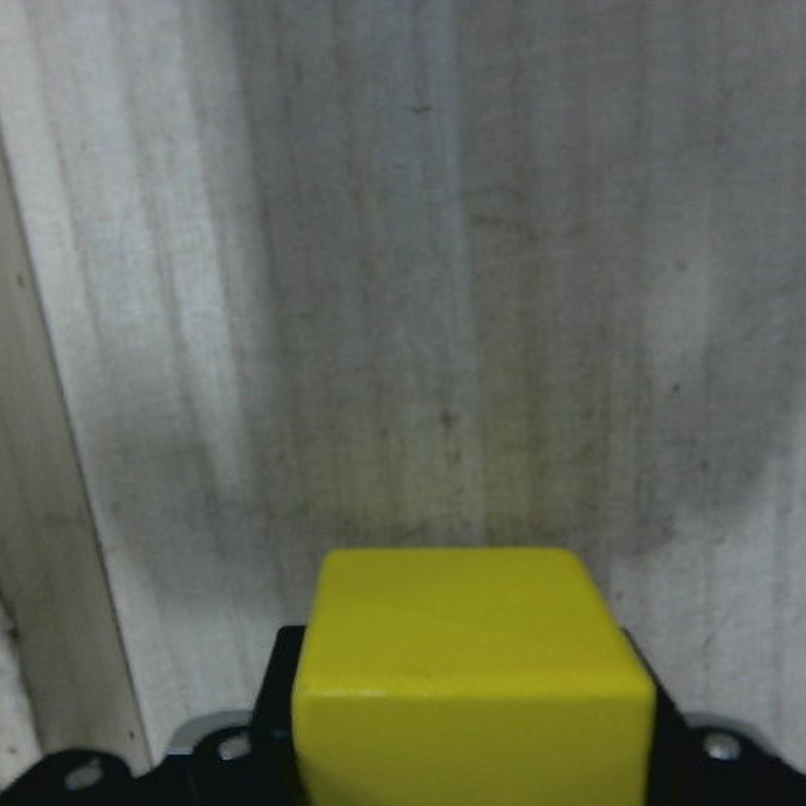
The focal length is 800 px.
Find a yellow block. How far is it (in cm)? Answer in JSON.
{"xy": [470, 688], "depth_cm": 10.9}
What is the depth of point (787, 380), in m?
0.149
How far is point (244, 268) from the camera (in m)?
0.139
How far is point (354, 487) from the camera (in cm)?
15.3
